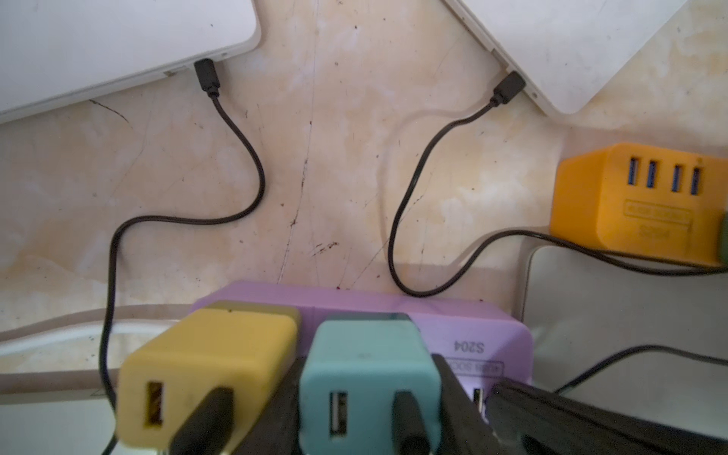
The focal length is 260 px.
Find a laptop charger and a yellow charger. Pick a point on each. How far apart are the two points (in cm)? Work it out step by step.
Laptop charger: pixel (370, 374), depth ≈ 7.5 cm
Yellow charger: pixel (205, 355), depth ≈ 8.0 cm
Offset across the image ≈ 5.2 cm
Depth offset = 8.0 - 7.5 = 0.5 cm
Straight-line distance = sqrt(offset across the image^2 + depth offset^2) = sqrt(5.2^2 + 0.5^2) = 5.2 cm
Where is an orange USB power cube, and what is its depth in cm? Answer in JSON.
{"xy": [645, 205], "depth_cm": 12.2}
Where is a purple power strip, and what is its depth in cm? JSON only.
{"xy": [465, 334], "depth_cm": 11.7}
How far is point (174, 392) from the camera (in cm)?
7.7
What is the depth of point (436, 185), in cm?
14.8
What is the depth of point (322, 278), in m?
0.14
